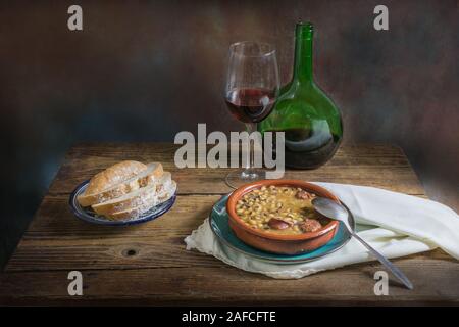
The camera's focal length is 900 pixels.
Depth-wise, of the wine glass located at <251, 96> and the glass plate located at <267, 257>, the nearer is the glass plate.
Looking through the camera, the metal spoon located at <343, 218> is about 1.2 m away.
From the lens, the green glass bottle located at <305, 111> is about 1.4 m away.
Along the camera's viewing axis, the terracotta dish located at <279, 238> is 1.1 m out.
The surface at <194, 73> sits 1.7 m from the camera.
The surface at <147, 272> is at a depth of 1.2 m.
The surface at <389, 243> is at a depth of 1.2 m.
